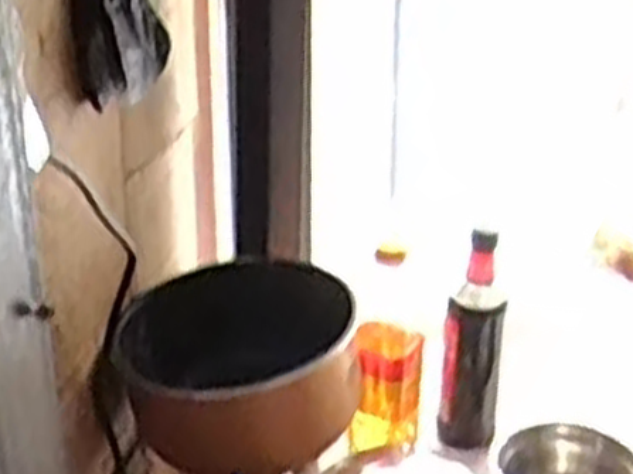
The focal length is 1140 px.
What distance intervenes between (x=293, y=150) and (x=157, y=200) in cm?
14.4

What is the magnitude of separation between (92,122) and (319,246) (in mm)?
704

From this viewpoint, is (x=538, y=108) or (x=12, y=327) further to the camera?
(x=538, y=108)

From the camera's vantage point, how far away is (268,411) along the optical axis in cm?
99.4

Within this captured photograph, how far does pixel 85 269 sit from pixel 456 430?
45.0cm

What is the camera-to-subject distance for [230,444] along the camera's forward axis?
1008 millimetres

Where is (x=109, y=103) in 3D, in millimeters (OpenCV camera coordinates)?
(-167, -108, 913)

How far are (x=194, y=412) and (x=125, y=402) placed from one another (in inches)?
2.67

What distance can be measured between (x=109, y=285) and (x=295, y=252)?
260 mm

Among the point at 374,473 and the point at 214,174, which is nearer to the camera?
the point at 374,473

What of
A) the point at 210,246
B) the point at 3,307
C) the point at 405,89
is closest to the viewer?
the point at 3,307

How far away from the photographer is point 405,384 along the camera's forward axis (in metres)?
1.084

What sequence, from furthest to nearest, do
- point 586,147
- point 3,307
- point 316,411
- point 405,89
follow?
point 405,89 > point 586,147 > point 316,411 > point 3,307

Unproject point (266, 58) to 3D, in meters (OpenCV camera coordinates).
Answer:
(-0.047, -0.169, 1.075)

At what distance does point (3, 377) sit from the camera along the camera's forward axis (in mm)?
545

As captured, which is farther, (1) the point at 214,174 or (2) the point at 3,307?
(1) the point at 214,174

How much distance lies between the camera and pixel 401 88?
1.527 meters

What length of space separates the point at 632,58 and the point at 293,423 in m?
0.434

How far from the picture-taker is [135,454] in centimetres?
108.6

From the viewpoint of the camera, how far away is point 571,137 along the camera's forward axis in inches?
44.57

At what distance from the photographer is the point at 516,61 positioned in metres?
1.279

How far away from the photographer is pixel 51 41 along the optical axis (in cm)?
82.3

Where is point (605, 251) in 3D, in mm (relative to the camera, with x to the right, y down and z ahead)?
(266, 13, 1074)
